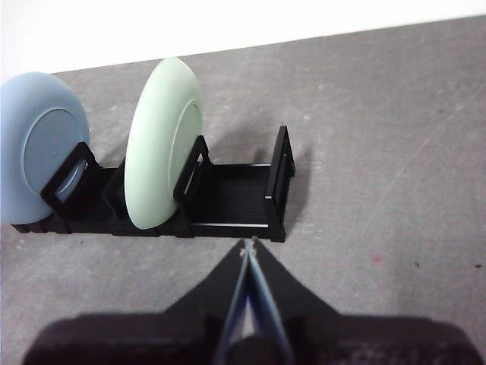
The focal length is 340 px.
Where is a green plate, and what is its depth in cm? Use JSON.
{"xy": [161, 145], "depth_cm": 32.4}
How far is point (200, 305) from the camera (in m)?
0.082
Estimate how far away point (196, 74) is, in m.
0.740
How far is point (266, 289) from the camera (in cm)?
9.0
